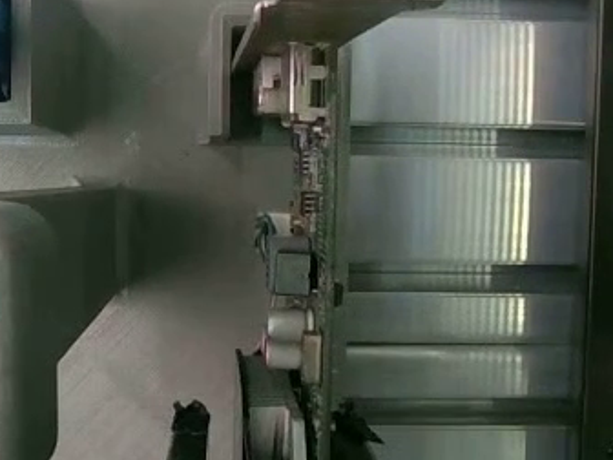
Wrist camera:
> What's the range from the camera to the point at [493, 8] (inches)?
About 8.3 in
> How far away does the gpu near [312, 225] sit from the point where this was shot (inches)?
About 5.3 in
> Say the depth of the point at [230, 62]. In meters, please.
About 0.158 m
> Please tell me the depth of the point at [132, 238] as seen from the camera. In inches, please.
About 7.8 in
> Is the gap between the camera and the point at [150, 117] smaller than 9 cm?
No
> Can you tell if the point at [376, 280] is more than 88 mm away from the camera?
Yes
